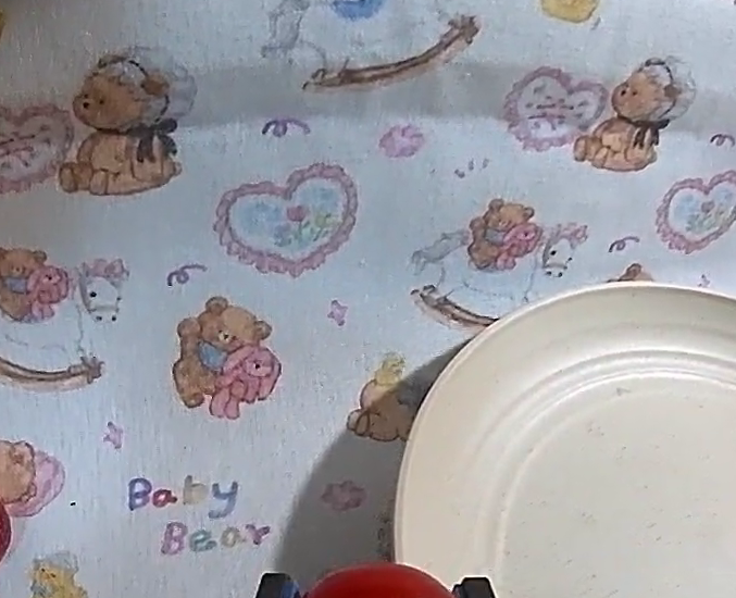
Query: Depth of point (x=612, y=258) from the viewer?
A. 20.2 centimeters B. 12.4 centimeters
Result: A. 20.2 centimeters
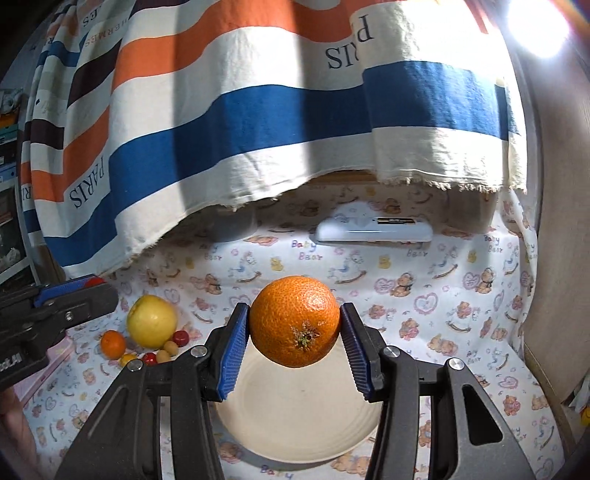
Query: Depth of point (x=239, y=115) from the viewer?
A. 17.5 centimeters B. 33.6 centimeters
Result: A. 17.5 centimeters
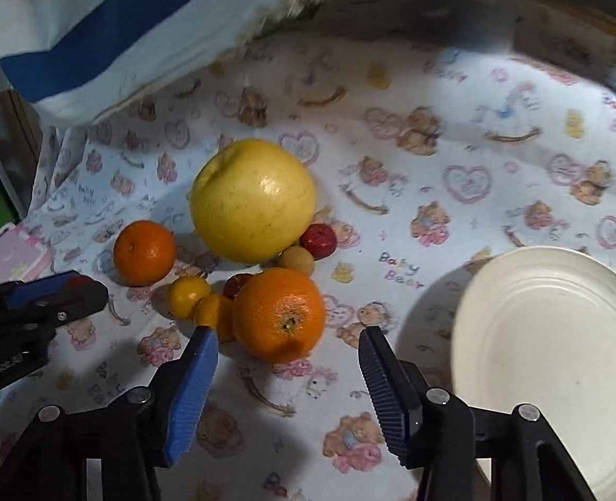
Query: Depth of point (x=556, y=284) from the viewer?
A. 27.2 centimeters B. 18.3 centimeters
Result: B. 18.3 centimeters
